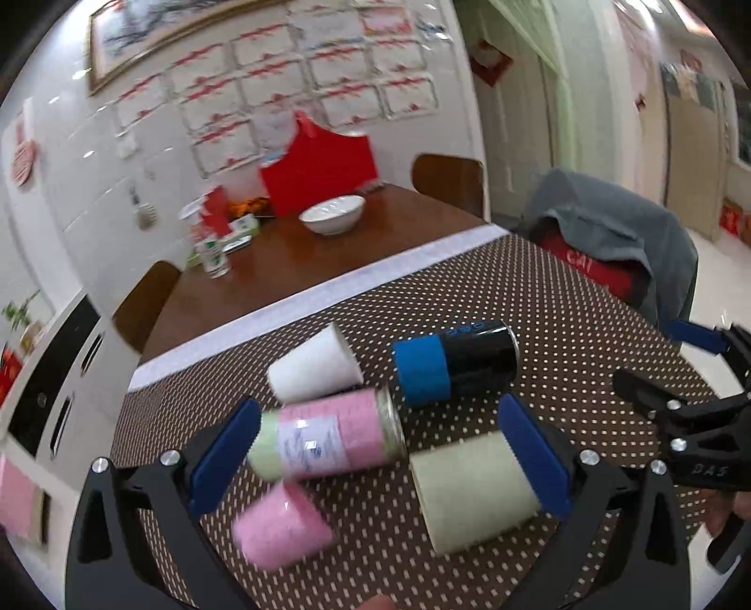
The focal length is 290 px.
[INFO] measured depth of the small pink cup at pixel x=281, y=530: 0.151 m
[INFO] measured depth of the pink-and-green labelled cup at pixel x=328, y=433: 0.208 m
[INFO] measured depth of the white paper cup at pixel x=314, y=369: 0.274 m
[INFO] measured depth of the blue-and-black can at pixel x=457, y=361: 0.241 m
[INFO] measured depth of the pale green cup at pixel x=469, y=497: 0.138 m
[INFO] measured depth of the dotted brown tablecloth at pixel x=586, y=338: 0.282 m
